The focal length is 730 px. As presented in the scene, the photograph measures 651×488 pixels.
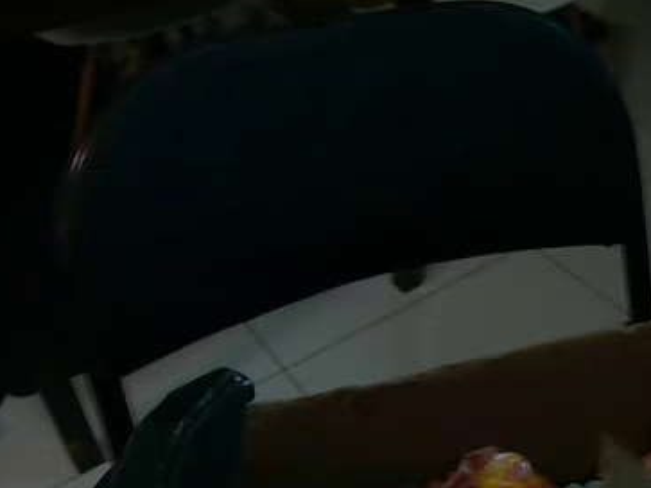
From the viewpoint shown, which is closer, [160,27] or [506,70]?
[506,70]

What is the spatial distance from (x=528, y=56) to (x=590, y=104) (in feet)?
0.20

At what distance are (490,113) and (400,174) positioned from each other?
0.257 ft

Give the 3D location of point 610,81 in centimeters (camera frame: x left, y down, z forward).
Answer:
(-21.0, -11.9, 52.7)

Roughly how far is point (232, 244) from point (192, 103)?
0.312ft

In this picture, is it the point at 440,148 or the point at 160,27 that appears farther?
the point at 160,27

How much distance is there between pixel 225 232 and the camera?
494 millimetres

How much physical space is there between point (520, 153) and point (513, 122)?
0.077ft

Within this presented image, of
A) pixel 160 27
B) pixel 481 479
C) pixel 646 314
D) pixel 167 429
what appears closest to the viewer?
pixel 167 429

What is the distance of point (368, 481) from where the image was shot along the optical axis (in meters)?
0.49

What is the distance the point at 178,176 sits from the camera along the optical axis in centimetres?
47.6

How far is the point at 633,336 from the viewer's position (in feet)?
1.55

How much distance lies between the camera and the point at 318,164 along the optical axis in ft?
1.65

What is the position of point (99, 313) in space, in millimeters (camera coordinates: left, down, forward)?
(141, 44, 473)

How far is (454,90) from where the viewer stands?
51.3 cm

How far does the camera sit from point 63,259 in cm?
46.7

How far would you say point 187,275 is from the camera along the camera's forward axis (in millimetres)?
491

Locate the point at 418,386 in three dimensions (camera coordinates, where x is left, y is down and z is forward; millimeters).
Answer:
(-60, 91, 460)

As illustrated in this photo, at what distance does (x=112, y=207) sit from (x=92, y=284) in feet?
0.16

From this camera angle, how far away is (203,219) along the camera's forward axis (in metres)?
0.49

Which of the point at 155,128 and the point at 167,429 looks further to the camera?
the point at 155,128

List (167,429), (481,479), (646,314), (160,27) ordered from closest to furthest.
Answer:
(167,429)
(481,479)
(646,314)
(160,27)

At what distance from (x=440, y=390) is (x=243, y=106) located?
223 millimetres
